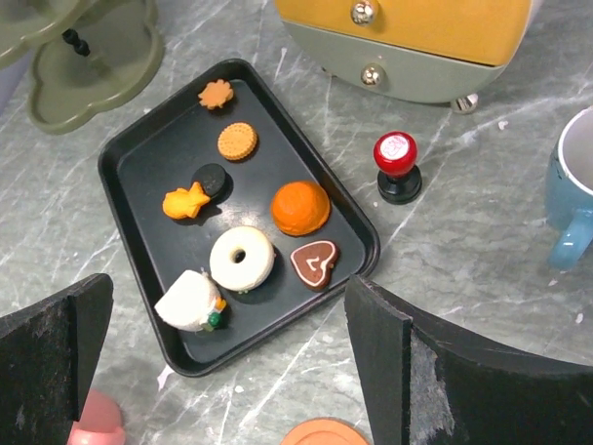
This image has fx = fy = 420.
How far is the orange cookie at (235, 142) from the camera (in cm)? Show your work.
Physical size ≈ 4.8 cm
Edges: (223, 155), (252, 126)
Size in pixels = √((252 - 223)² + (155 - 126)²) = 41 px
Depth = focal length × physical size / size in pixels = 420 × 4.8 / 41 = 49.2 cm
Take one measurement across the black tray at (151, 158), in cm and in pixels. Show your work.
Physical size ≈ 24.0 cm
Edges: (136, 278), (316, 152)
Size in pixels = √((316 - 136)² + (278 - 152)²) = 220 px
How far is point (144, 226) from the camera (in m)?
0.524
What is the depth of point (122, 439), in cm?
37.3
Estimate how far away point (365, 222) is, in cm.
39.6
